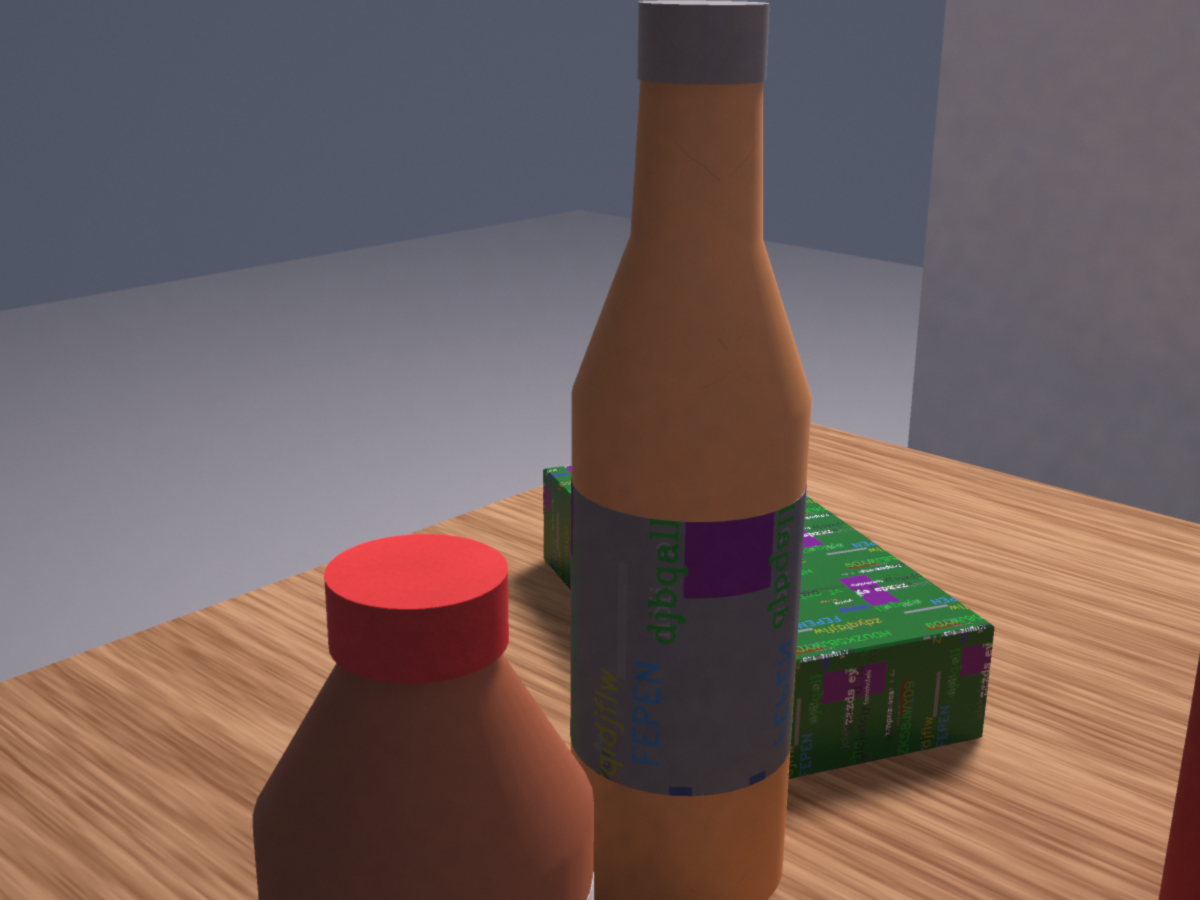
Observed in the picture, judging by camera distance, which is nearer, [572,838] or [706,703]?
[572,838]

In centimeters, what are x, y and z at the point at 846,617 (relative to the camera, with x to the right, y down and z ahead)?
(7.9, 5.4, 45.2)

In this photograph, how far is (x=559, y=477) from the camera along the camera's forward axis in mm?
571

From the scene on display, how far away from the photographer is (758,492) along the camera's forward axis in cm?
33.5

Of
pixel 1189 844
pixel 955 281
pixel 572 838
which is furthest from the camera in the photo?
pixel 955 281

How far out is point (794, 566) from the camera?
13.91 inches

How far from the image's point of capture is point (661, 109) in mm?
320

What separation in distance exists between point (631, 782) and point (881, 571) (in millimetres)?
160

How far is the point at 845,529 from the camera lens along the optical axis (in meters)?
0.521

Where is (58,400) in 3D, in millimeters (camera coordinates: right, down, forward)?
(-1431, -131, 3725)

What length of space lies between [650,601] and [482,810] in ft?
0.404

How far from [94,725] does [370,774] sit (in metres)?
0.277

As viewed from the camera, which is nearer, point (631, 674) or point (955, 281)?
point (631, 674)

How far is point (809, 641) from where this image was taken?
1.429 feet

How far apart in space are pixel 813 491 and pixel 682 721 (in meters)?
0.338

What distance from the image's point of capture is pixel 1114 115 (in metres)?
0.819

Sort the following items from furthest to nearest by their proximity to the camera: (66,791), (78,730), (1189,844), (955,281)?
(955,281), (78,730), (66,791), (1189,844)

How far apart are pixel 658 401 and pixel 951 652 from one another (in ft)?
0.560

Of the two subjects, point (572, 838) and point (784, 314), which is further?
point (784, 314)

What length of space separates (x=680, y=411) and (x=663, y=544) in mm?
33

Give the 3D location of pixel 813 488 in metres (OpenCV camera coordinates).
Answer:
(0.103, 0.019, 0.679)

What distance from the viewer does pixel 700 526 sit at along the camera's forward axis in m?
0.333

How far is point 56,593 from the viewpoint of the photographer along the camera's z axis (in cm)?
260.6
